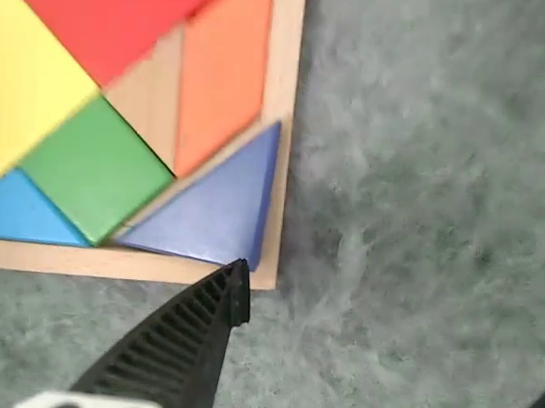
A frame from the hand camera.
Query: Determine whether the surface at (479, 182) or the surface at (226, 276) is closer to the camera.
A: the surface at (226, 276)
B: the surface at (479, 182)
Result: A
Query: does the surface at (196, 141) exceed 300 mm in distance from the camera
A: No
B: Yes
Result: A
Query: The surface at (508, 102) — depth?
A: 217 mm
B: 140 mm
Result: B
